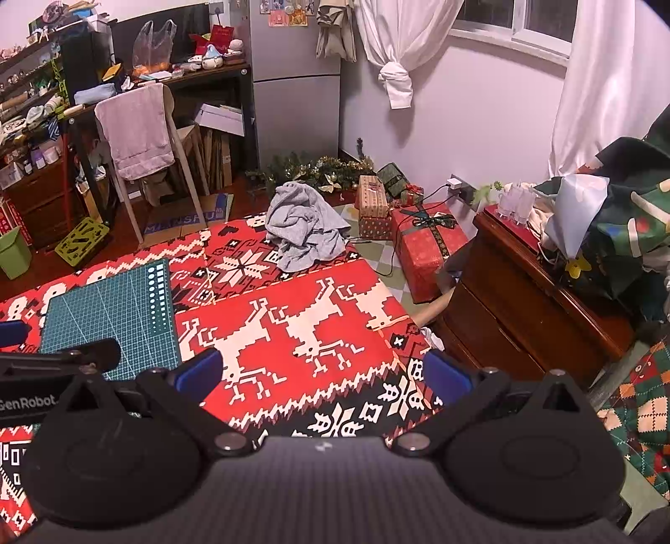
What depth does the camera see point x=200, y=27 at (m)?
1.31 m.

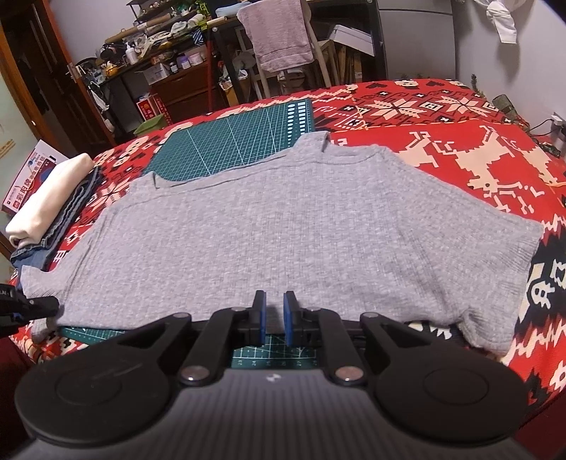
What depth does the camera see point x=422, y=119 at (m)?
0.30 m.

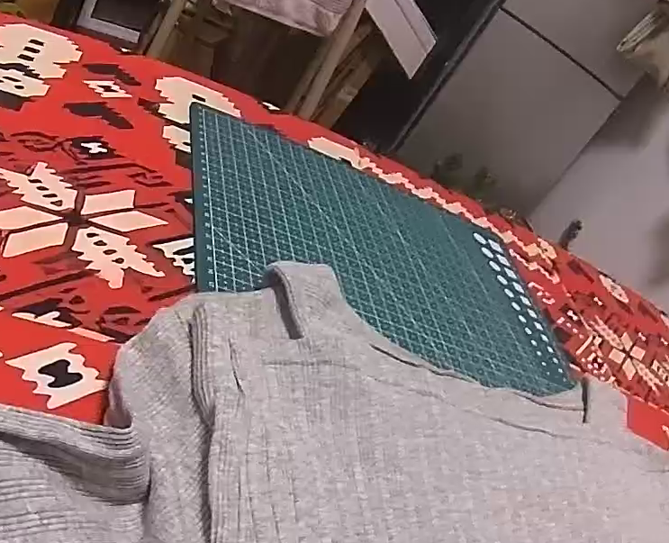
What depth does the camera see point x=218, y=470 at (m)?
0.22 m.

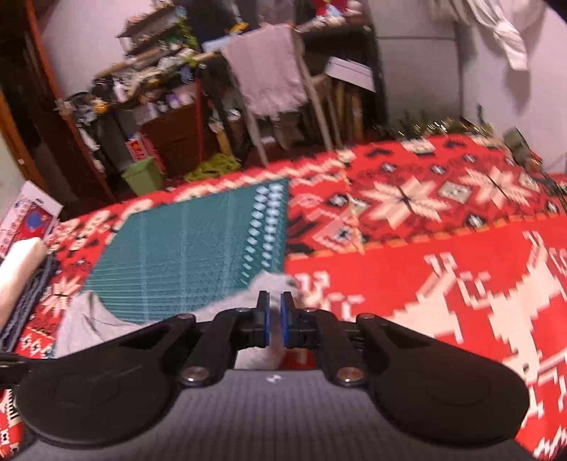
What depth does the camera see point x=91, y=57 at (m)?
1.43 m.

